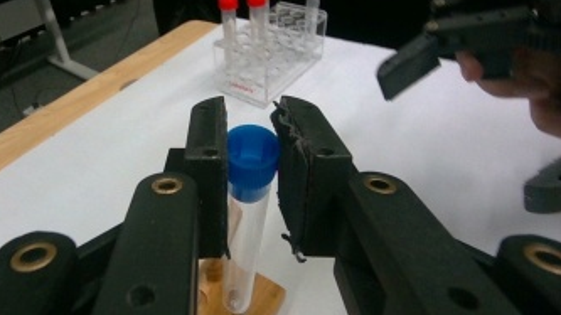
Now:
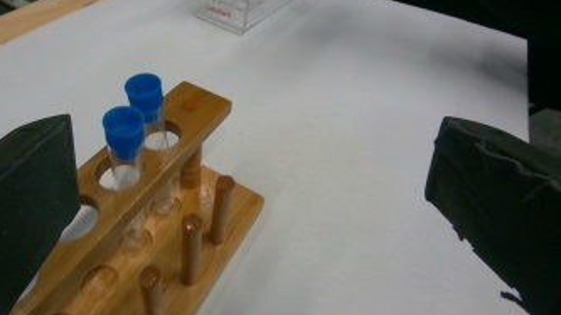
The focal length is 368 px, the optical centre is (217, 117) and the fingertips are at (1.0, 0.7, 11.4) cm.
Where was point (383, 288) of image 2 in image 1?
out of view
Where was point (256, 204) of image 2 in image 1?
[277, 297]
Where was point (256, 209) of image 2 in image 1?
[277, 303]
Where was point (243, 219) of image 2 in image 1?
[264, 313]
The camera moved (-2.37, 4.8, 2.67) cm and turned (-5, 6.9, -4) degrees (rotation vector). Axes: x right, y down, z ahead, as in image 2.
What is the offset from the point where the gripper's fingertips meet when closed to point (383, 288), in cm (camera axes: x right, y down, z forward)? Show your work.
In image 1: out of view, so can't triangulate
Depth by eye ≈ 22.3 cm
Right of the camera ≈ 10.2 cm
Down from the camera ≈ 10.5 cm
From the fingertips = (right, down, depth) − fingertips = (10.2, 10.5, 22.3) − (1.0, 0.7, 11.4) = (9.2, 9.8, 10.9) cm
If I closed now, would that point be between the fingertips? no
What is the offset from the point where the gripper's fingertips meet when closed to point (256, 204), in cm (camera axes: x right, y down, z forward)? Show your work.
In image 1: (277, 297)
Lens distortion: small
With the camera's turn undone = (277, 297) rotated by (5, -6.9, 4) degrees = (220, 259)
Disparity in y = 259 − 204 = 55 px
Pixels from centre = 259 − 117 = 142 px
Depth = (focal length × move down − pixels from centre × move ahead) ÷ disparity = (368 × 4.8 − 142 × 2.67) ÷ 55 = (1766.4 − 379.14) ÷ 55 = 1387.26 ÷ 55 = 25.2 cm
Right of the camera = (x − centre x) × depth ÷ focal length = (256 − 217) × 25.2 ÷ 368 = 2.7 cm
Down from the camera = (y − centre y) × depth ÷ focal length = (204 − 117) × 25.2 ÷ 368 = 6.0 cm
From the fingertips = (right, down, depth) − fingertips = (2.7, 6.0, 25.2) − (1.0, 0.7, 11.4) = (1.7, 5.3, 13.8) cm
If I closed now, would that point be between the fingertips? no
